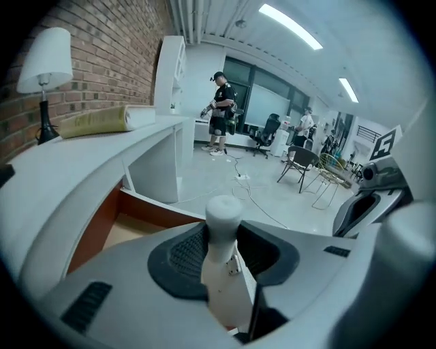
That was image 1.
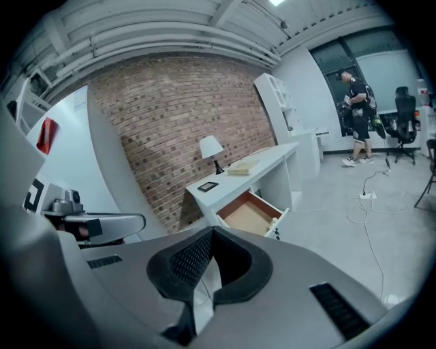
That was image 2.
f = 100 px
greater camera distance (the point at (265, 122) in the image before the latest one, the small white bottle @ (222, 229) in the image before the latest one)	The point at (265, 122) in the image before the latest one.
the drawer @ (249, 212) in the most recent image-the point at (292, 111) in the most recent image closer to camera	The drawer @ (249, 212) in the most recent image.
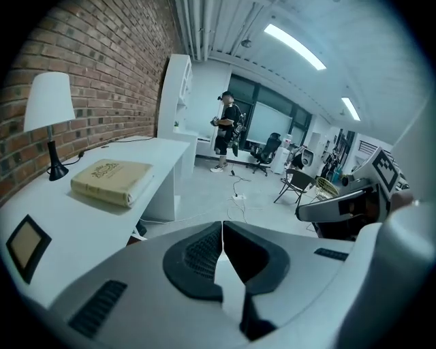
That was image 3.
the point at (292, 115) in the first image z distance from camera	309 cm.
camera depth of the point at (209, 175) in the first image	144 cm.
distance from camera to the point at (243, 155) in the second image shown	136 cm.
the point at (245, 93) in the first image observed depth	255 cm.
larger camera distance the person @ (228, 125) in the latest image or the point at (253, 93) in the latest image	The point at (253, 93) in the latest image.
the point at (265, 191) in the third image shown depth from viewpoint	189 cm.
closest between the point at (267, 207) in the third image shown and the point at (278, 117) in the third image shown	The point at (267, 207) in the third image shown.
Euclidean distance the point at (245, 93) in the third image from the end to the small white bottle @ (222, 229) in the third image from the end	351 cm.
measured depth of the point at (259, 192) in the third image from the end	128 cm.
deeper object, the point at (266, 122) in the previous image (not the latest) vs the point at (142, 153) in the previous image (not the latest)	The point at (266, 122) in the previous image (not the latest).
